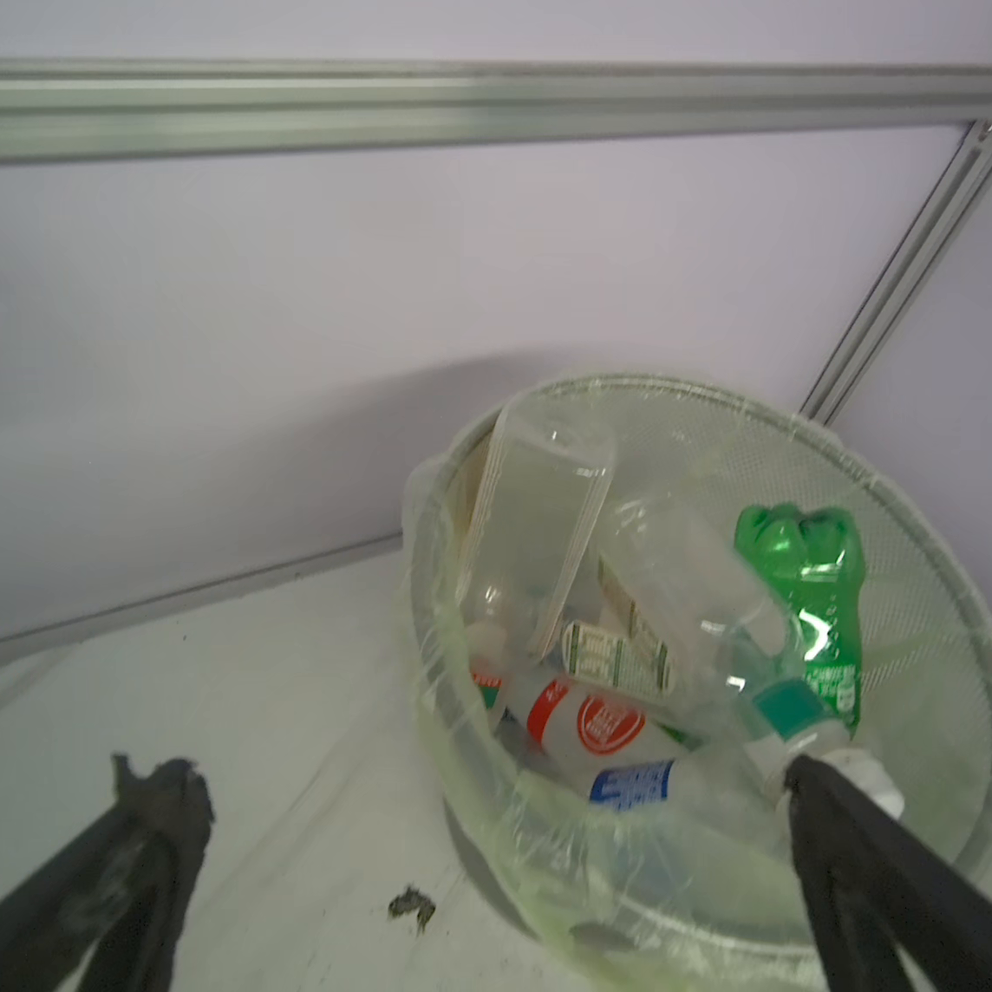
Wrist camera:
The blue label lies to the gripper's right.
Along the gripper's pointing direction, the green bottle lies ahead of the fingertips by 17.9 centimetres.
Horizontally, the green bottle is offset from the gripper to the right.
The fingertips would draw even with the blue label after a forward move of 13.5 centimetres.
